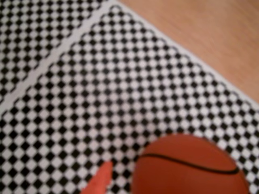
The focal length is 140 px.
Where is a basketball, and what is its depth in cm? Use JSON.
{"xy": [190, 167], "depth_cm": 6.0}
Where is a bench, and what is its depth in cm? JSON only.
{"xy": [210, 36], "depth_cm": 13.9}
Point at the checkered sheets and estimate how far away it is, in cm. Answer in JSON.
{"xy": [81, 89], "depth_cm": 12.2}
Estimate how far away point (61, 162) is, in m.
0.110
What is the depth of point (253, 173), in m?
0.117
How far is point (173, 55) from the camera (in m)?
0.133
